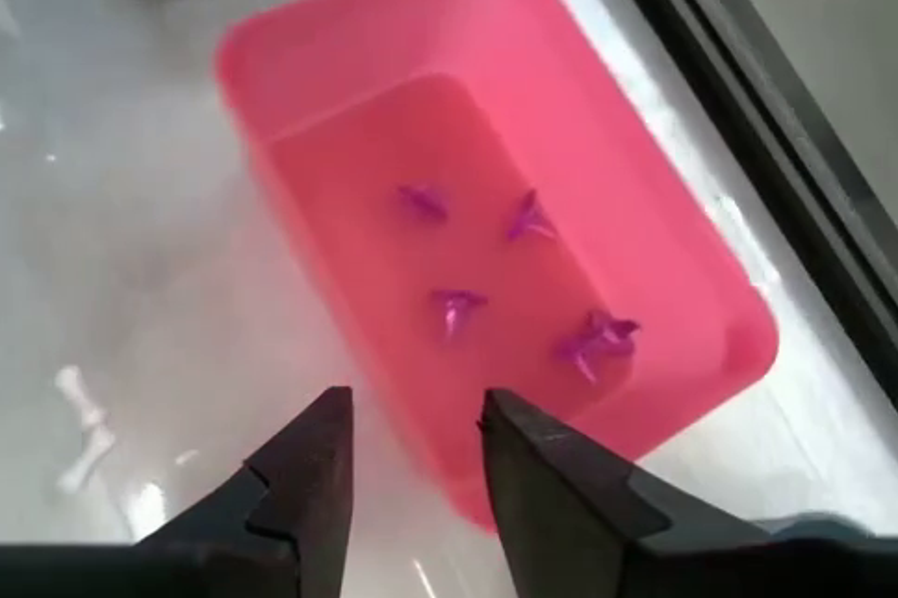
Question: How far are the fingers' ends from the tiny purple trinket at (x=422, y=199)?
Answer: 16.2cm

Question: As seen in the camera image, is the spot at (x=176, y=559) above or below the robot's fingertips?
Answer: below

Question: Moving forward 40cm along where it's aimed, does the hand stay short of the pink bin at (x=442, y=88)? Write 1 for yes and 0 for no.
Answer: 0

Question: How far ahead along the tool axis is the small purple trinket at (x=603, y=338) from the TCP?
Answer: 13.8cm

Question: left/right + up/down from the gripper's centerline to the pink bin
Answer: 1.9cm to the right, then 5.8cm up

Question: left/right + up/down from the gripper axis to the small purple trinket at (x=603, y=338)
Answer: 8.5cm to the right, then 4.1cm down

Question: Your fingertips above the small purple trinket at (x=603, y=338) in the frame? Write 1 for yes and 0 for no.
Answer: 0

